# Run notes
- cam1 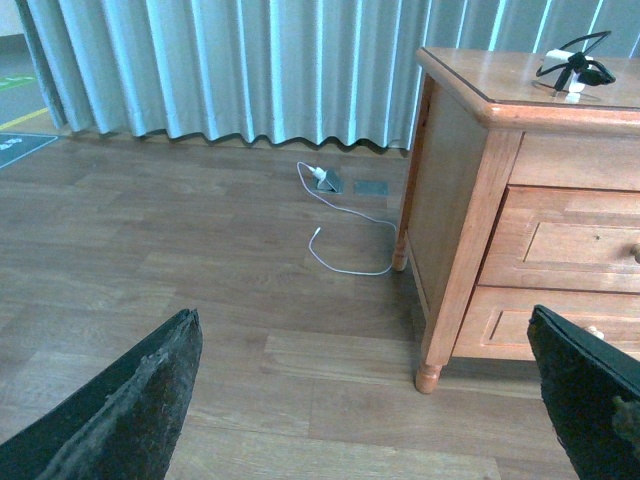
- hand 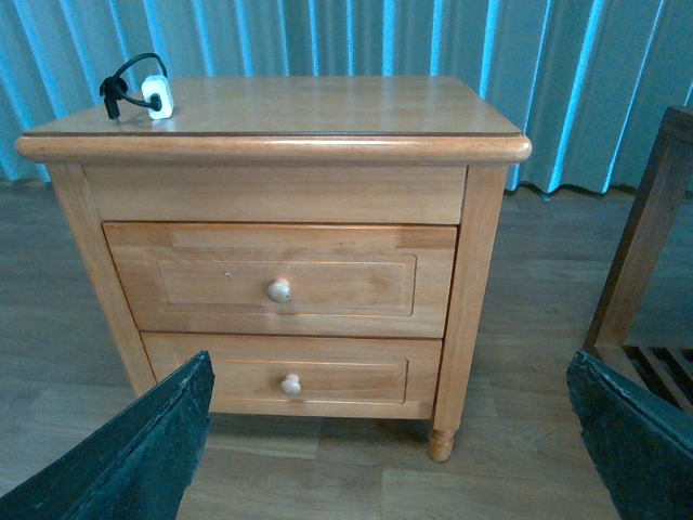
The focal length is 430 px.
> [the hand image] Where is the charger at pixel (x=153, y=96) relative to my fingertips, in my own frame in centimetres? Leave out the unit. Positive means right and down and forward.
[-20.3, -0.1, 37.7]
